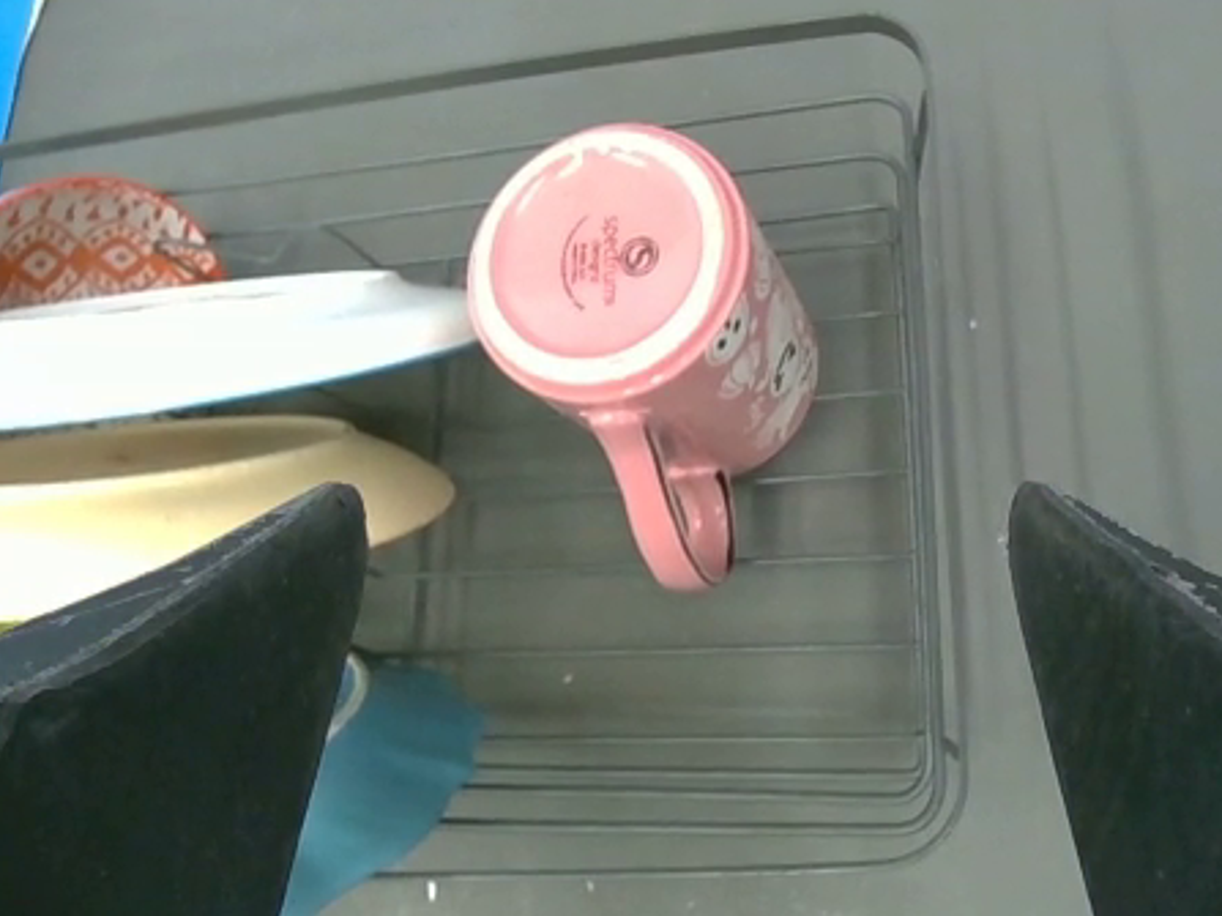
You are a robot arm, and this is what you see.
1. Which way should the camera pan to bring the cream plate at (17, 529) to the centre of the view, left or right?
left
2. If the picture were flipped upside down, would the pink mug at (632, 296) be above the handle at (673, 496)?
no
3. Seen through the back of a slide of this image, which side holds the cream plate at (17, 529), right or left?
right
